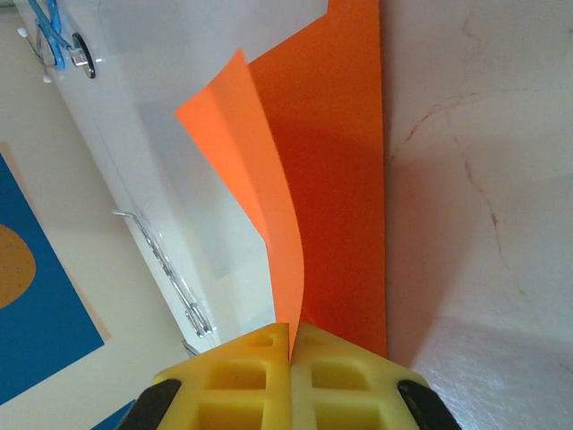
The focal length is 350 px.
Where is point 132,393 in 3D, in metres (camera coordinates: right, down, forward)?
(-0.293, 0.342, 0.668)

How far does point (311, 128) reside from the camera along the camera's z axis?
112 mm

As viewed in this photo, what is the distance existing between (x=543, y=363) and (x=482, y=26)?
0.098 meters

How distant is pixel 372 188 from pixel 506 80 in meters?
0.050

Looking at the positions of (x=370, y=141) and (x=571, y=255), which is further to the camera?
(x=370, y=141)

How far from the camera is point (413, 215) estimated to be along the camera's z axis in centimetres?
12.1

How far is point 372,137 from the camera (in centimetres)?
11.2

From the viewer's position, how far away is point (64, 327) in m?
0.624

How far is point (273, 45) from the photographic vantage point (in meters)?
0.140

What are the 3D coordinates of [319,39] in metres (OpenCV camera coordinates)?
(0.010, -0.051, 0.101)

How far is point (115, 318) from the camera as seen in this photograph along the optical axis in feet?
2.186

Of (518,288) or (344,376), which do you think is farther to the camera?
(518,288)

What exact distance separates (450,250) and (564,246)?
0.105 ft

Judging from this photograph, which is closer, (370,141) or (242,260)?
(370,141)

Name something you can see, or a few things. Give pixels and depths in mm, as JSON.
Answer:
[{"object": "paper", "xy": [331, 162], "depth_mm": 116}]

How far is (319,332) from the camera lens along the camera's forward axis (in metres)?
0.083

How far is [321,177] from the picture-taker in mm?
119

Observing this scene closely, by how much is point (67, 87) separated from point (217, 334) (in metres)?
0.455
